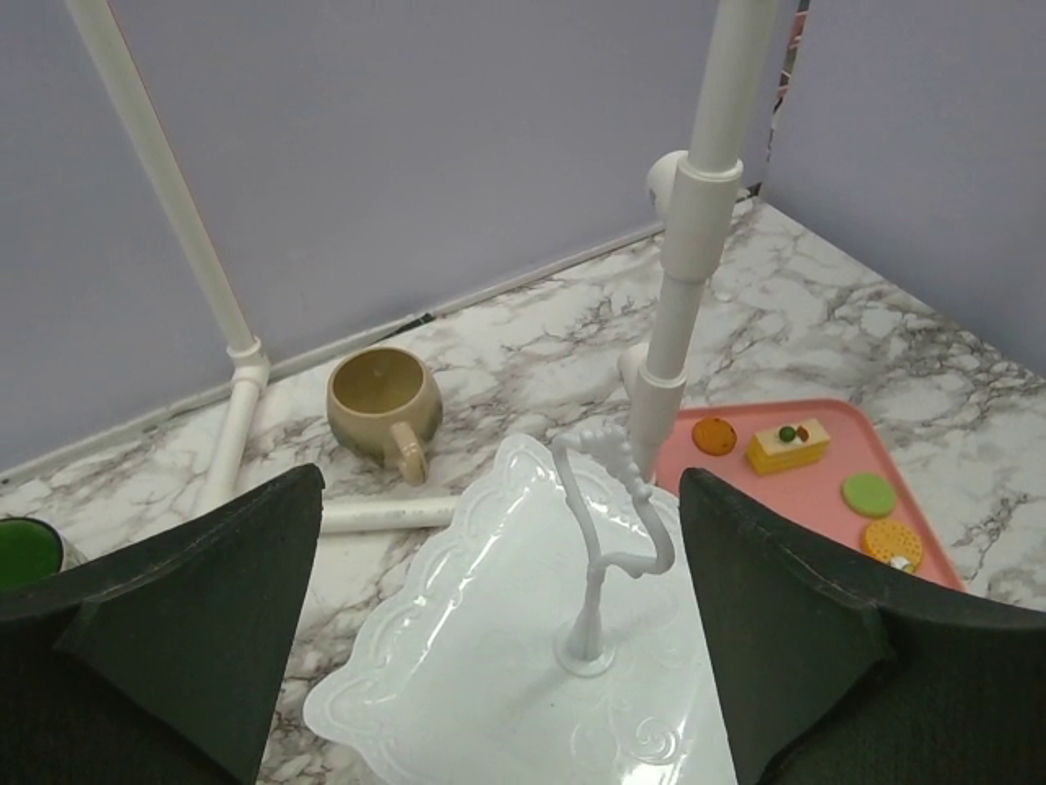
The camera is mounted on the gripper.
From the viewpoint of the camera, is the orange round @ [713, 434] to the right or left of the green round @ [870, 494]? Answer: Left.
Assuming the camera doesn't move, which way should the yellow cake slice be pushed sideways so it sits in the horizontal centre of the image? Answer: Left.
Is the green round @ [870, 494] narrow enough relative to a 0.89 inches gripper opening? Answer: No.
